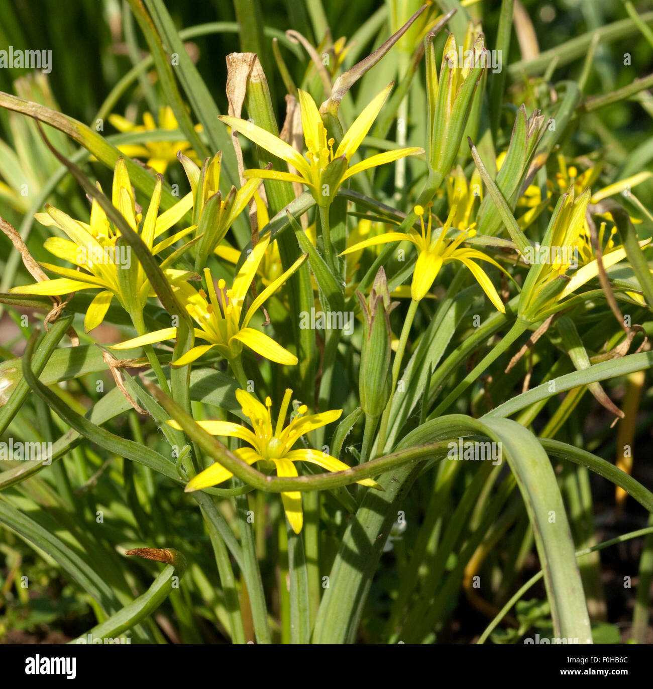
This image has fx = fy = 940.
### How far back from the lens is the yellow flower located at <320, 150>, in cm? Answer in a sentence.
The yellow flower located at <320, 150> is at a depth of 13.9 cm.

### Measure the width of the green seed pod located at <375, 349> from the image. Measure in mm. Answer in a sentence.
Edge to edge, the green seed pod located at <375, 349> spans 4 mm.

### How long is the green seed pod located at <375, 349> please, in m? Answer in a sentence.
The length of the green seed pod located at <375, 349> is about 0.021 m.

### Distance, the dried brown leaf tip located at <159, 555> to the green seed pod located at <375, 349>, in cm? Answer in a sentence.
Measured in 3D, the distance from the dried brown leaf tip located at <159, 555> to the green seed pod located at <375, 349> is 4.5 cm.

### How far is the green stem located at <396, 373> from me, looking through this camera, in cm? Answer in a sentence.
The green stem located at <396, 373> appears at a camera distance of 14.1 cm.

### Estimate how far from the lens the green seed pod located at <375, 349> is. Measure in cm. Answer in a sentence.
The green seed pod located at <375, 349> has a depth from the camera of 13.0 cm.

